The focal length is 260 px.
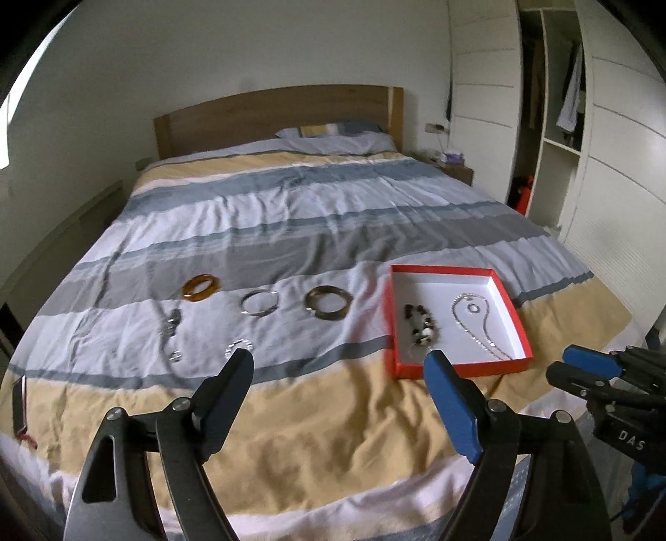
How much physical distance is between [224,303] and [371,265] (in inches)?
11.20

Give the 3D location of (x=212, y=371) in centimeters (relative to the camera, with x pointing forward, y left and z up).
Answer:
(31.5, 17.7, -12.4)

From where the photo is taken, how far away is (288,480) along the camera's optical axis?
204mm

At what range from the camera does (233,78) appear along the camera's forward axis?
124.1 centimetres

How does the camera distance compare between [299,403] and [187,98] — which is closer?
[299,403]

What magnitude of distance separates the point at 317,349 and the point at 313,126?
1.669 m

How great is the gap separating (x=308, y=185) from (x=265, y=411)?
0.848 metres

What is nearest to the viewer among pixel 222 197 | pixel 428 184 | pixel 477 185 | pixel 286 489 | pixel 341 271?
pixel 286 489

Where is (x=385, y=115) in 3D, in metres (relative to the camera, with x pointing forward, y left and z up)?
(1.600, -0.348, 1.255)

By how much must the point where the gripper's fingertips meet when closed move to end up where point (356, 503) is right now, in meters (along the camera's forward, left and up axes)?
(0.042, -0.017, -0.169)

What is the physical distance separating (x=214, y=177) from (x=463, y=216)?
3.802 ft

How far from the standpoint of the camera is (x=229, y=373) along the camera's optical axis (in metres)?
0.087

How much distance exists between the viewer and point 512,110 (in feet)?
3.508

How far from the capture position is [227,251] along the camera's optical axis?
558 mm

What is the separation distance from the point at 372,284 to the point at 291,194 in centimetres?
55.5

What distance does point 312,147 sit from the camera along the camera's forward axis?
141.0 centimetres

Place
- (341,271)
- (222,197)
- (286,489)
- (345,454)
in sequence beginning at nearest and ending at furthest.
(286,489) < (345,454) < (341,271) < (222,197)

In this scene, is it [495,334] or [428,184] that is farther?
[428,184]

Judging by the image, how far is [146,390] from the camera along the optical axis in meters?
0.271

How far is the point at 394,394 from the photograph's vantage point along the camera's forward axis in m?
0.293

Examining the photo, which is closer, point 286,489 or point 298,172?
point 286,489

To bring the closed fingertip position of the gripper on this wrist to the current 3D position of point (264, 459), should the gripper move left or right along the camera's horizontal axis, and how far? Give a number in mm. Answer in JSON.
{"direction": "left", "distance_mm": 77}

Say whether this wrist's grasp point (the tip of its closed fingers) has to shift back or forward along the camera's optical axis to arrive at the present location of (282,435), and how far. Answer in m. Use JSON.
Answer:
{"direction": "forward", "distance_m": 0.112}

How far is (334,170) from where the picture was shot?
3.716ft

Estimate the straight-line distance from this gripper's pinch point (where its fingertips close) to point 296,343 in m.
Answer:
0.237

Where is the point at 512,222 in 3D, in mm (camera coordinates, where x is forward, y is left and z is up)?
(655, -546, 191)

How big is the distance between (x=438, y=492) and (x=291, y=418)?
187 mm
